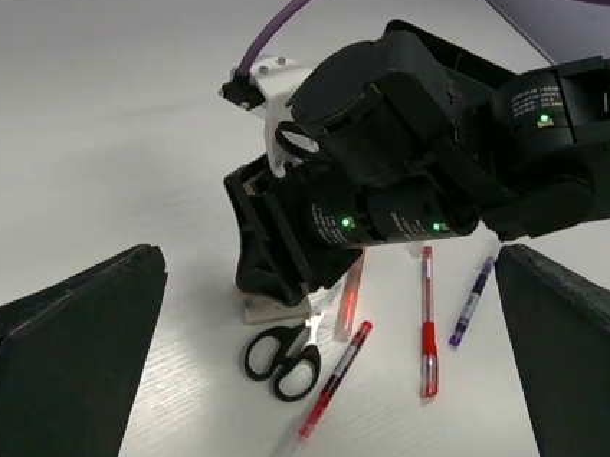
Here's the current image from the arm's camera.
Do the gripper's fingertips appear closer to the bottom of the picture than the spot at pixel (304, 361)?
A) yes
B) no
B
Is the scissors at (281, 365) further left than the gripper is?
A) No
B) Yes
B
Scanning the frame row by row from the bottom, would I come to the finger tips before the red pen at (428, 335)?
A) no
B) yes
A
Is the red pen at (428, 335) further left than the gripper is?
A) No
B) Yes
A
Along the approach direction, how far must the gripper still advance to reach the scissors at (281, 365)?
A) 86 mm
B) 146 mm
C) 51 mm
A
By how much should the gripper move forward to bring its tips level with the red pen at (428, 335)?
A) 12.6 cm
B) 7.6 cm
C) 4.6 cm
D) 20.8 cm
A
